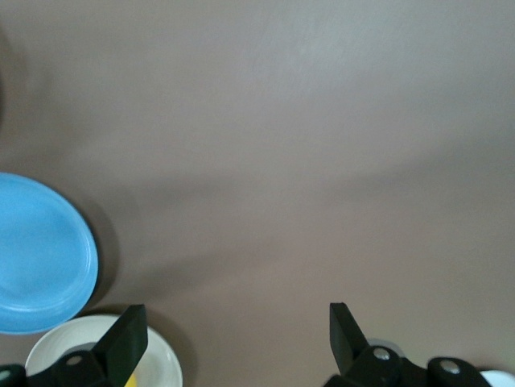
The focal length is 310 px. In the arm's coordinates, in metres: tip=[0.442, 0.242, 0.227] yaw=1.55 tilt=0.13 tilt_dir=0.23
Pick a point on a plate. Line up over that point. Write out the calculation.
Plate: pixel (49, 258)
Where the gripper would land: (242, 203)
Offset right in the picture ≈ -0.236 m
Offset up in the picture ≈ -0.062 m
Picture right, in the arm's axes = (cos(yaw), sin(yaw)) = (cos(1.55), sin(1.55)) = (0.021, 1.000)
Picture up, in the arm's axes = (-sin(yaw), cos(yaw)) = (-1.000, 0.021)
Move = offset right × picture right + offset up × picture up = -0.236 × (0.021, 1.000) + (-0.062) × (-1.000, 0.021) = (0.057, -0.237) m
New position = tip + move = (0.442, 0.242) + (0.057, -0.237) = (0.499, 0.005) m
Distance to move = √(0.057² + (-0.237)²) = 0.244 m
Lined up already (within 0.02 m)? 0.244 ≥ 0.02, so no
